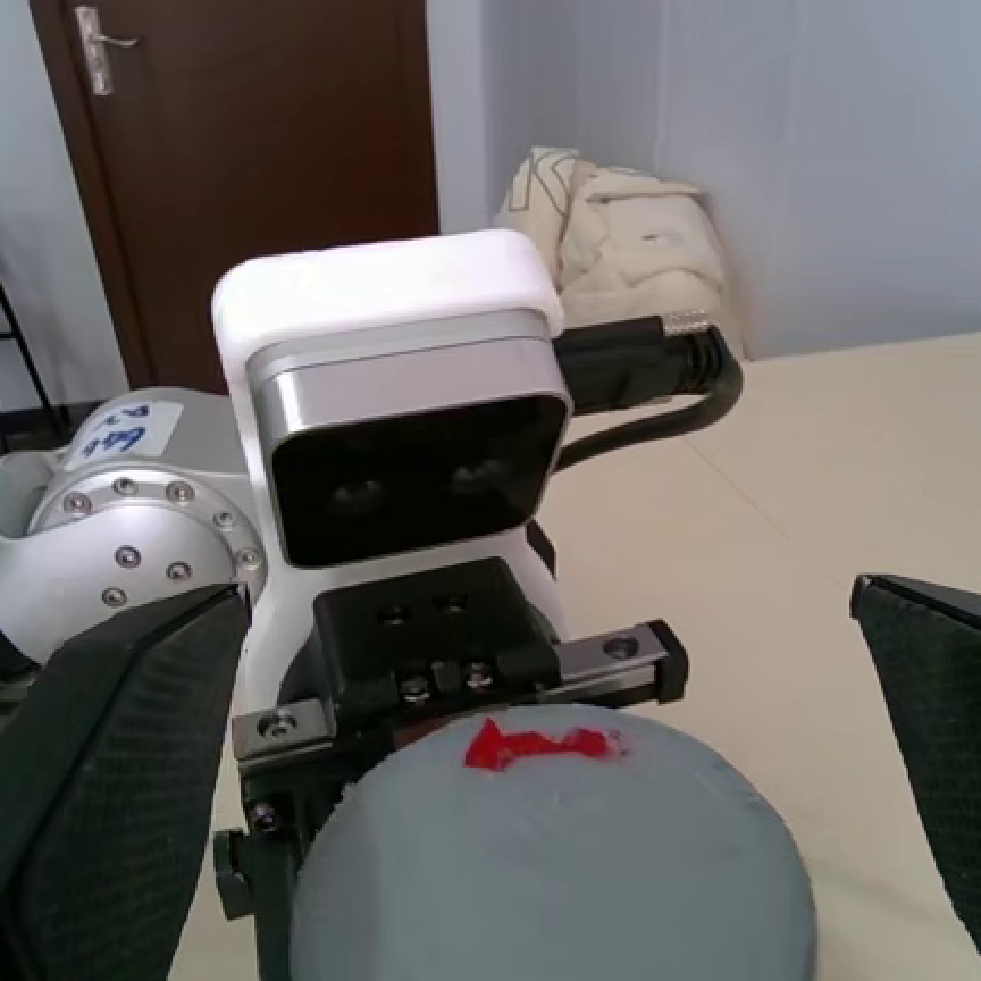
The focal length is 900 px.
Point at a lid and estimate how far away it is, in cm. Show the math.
Position in the image: (559, 868)
Edge pixels: (294, 895), (811, 895)
Apparent size = 811 - 294 = 517 px
True size ≈ 4.7 cm
Depth = focal length * true size / apparent size = 900 * 4.7 / 517 = 8.2 cm
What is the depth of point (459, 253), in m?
0.13
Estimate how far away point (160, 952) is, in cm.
7.4
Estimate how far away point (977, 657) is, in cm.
7.8
